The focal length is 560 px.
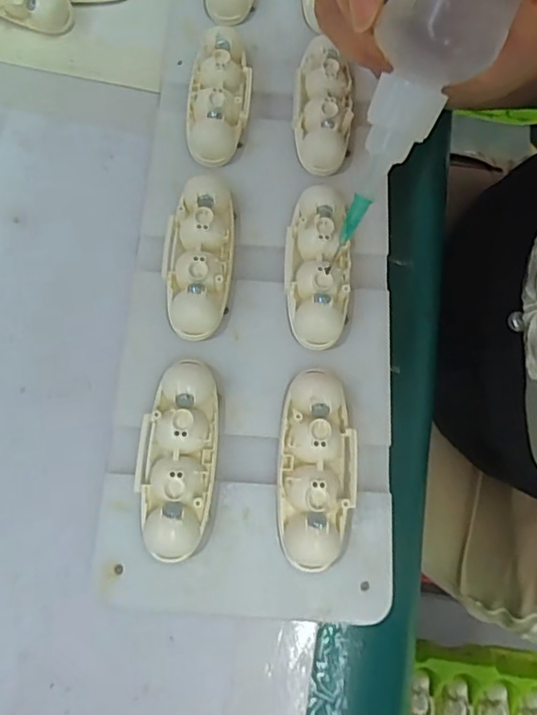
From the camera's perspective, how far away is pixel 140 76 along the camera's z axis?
0.813ft

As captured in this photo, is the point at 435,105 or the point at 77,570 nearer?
the point at 435,105

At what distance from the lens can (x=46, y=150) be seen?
23.9cm

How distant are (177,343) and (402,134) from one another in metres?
0.11

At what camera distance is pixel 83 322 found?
0.748 feet

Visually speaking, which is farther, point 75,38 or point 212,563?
point 75,38

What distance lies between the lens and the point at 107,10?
0.25m

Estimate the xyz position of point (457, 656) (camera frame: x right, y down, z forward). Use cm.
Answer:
(15.0, 23.4, 49.2)

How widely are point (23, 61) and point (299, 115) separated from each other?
138 mm

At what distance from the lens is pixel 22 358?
22.2 cm

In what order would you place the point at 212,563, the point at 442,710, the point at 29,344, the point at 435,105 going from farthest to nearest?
1. the point at 442,710
2. the point at 29,344
3. the point at 212,563
4. the point at 435,105

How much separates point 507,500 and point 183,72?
12.08 inches

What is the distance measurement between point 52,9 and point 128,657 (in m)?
0.27

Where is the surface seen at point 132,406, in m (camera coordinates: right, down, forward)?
(-0.050, 0.016, 0.206)

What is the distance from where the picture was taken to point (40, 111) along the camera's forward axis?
24.2 centimetres

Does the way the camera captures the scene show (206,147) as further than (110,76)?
No

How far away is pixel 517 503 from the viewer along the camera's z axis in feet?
1.18

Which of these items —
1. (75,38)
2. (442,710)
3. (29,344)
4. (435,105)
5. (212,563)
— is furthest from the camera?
(442,710)

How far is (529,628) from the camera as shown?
394mm

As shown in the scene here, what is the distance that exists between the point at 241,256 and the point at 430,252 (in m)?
0.09

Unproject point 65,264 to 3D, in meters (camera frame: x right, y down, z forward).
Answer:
(-0.086, -0.040, 0.231)

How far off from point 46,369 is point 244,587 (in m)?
0.11

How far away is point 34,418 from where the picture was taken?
21.8 centimetres
